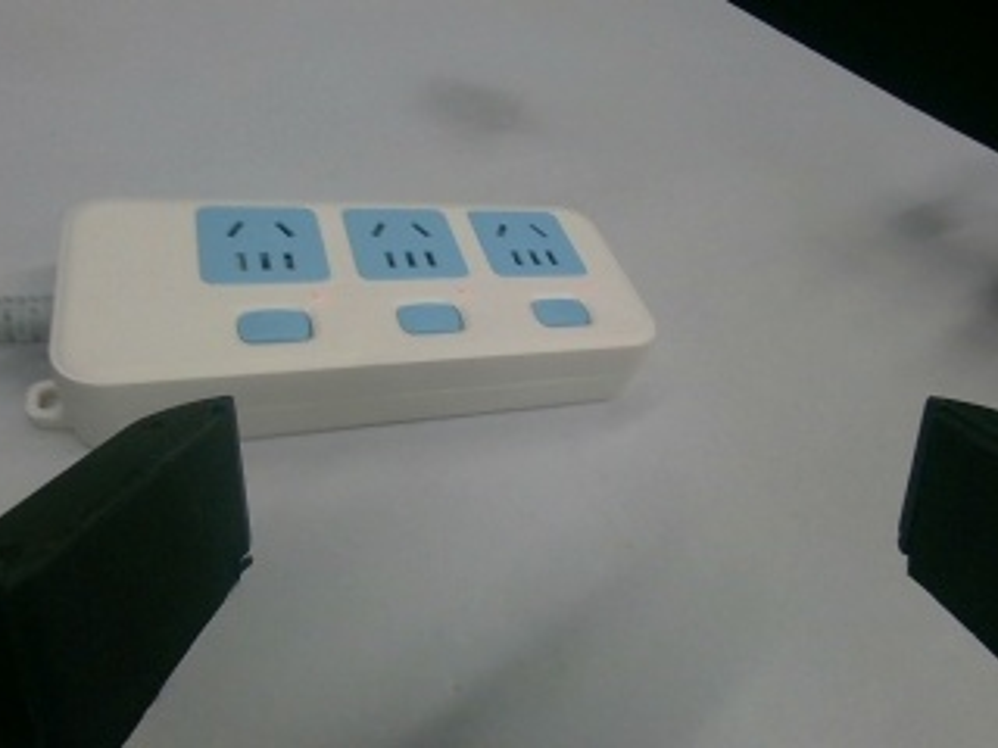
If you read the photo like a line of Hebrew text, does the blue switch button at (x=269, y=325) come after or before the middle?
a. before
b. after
b. after
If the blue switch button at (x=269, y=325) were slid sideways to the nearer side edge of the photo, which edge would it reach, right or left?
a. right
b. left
b. left
